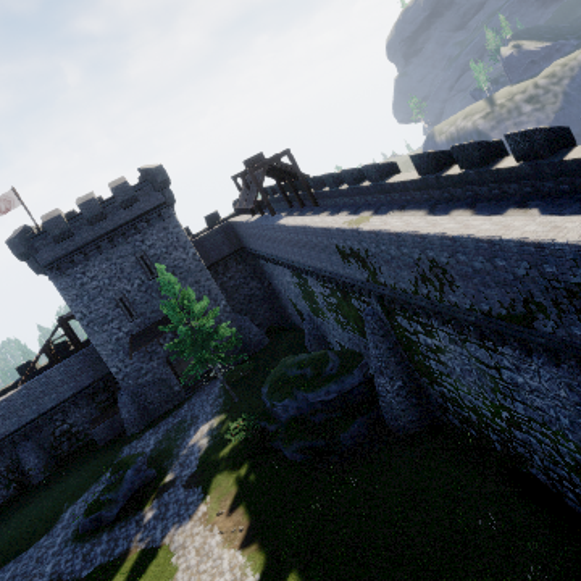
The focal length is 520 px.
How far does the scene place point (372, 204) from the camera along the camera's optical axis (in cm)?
2599

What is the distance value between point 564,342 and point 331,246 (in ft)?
40.6

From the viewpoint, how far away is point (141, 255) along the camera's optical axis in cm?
4126

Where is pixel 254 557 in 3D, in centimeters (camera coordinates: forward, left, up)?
(2300, 131, -1057)

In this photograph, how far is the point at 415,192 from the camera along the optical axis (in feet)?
69.8

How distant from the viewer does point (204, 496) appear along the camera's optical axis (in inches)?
1145

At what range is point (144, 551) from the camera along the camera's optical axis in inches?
1095

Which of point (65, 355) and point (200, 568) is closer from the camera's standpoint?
point (200, 568)

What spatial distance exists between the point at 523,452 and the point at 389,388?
7166mm

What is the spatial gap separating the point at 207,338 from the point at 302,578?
17201 millimetres

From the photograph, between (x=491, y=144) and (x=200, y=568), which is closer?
(x=491, y=144)

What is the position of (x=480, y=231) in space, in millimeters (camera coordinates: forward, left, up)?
(11629, -4451, 1406)

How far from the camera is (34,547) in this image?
3369 centimetres

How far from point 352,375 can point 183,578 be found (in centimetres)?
1109

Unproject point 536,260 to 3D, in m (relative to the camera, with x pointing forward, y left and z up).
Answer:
(10.05, -5.00, 0.63)

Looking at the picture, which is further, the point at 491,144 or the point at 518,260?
the point at 491,144

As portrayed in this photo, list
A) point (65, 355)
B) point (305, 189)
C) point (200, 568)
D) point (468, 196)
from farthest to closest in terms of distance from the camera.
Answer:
point (65, 355) > point (305, 189) > point (200, 568) > point (468, 196)

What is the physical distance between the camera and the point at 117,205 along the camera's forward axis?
39.9 metres

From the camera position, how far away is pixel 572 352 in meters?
11.0

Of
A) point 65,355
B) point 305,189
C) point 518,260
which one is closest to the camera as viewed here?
point 518,260

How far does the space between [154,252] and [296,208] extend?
11840 millimetres

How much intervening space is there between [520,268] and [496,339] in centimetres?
416

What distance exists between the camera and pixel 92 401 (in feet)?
150
